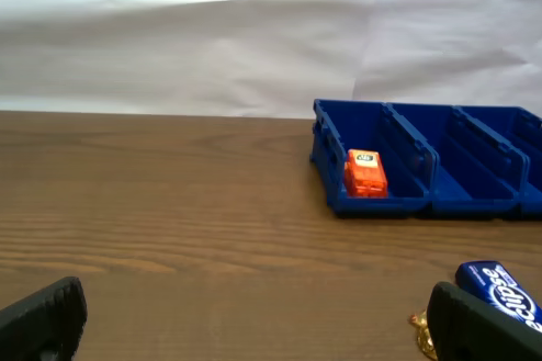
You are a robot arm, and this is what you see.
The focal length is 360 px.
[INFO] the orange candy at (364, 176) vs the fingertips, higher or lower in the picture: Higher
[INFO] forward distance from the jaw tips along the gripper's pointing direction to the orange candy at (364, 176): 28.5cm
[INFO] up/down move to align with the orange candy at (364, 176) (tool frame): Down: 10.6cm
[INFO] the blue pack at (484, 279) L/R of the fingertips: Right
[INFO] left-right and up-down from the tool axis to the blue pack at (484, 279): Right: 18.9cm, then down: 14.1cm
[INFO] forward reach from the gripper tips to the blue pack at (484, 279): 16.8cm
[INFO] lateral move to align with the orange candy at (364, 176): Right: 10.9cm
